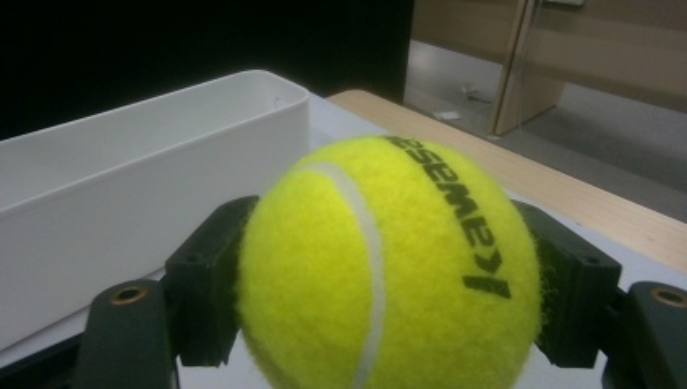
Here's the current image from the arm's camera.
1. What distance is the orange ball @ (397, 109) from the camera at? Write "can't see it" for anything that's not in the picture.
can't see it
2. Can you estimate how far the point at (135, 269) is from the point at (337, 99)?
Approximately 15.8 inches
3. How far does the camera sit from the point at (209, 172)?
Approximately 10.0 inches
